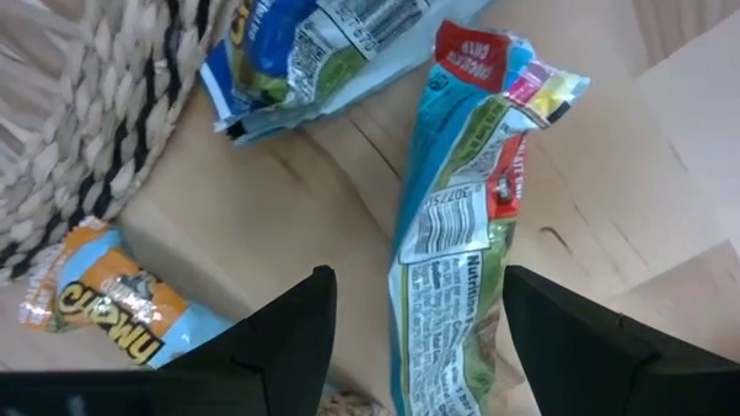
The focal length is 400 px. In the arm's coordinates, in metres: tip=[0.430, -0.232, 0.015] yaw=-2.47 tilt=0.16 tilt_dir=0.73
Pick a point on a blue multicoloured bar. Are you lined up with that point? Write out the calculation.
Blue multicoloured bar: pixel (473, 234)
Going straight down, the gripper lands at: (429, 286)
Offset right in the picture ≈ 0.011 m
Offset up in the picture ≈ 0.018 m
Picture right, in the arm's axes = (cos(yaw), sin(yaw)) = (cos(-2.47), sin(-2.47)) = (-0.783, -0.622)
Picture up, in the arm's axes = (-sin(yaw), cos(yaw)) = (0.622, -0.783)
Move = offset right * picture right + offset up * picture up = 0.011 * (-0.783, -0.622) + 0.018 * (0.622, -0.783) = (0.003, -0.021) m
New position = tip + move = (0.430, -0.232) + (0.003, -0.021) = (0.433, -0.253) m
Length of the move = sqrt(0.003^2 + (-0.021)^2) = 0.021 m
Lined up (within 0.02 m)? 0.021 >= 0.02, so no
